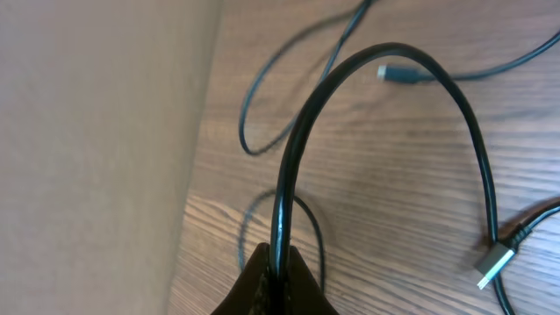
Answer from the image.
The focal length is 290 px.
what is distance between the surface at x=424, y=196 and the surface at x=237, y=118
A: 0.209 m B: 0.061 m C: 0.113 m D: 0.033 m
A: 0.209 m
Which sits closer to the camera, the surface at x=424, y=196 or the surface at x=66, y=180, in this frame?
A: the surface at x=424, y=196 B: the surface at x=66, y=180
A: the surface at x=424, y=196
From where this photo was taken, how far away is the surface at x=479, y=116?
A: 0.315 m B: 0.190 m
B: 0.190 m
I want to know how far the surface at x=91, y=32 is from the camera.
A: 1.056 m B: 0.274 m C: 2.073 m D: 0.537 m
B: 0.274 m
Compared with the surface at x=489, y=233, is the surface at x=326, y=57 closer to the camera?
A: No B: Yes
A: No
